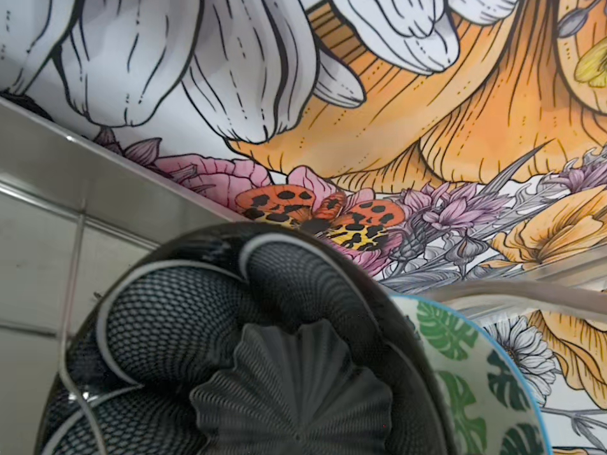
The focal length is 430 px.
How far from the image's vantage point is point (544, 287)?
0.184 m

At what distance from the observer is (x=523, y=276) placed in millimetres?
511

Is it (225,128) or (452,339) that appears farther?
(225,128)

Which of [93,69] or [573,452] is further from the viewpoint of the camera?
[573,452]

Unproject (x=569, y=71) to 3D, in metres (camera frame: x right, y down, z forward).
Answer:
(0.151, -0.083, 0.222)

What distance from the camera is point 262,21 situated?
186 millimetres

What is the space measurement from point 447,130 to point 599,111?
104 millimetres

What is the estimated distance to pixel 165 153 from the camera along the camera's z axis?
0.256m

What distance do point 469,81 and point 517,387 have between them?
0.152m

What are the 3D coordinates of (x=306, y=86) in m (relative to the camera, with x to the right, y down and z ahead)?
(0.003, -0.066, 0.219)

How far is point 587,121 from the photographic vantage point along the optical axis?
26.2cm

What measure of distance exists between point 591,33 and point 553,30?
24mm

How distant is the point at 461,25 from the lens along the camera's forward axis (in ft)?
0.630

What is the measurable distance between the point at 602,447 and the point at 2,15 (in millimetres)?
602

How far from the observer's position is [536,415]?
0.137 meters

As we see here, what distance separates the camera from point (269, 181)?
287 mm

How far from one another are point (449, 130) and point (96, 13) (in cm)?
18.7

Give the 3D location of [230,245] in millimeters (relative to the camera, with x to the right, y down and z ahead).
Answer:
(-21, 5, 134)

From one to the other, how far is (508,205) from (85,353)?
0.330 m

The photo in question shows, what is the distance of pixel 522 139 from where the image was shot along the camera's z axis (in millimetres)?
272

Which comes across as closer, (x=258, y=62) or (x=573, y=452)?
(x=258, y=62)

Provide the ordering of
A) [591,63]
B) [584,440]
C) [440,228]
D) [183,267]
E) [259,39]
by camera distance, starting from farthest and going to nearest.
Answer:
1. [584,440]
2. [440,228]
3. [591,63]
4. [259,39]
5. [183,267]

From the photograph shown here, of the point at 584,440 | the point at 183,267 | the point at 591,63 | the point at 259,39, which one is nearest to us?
the point at 183,267
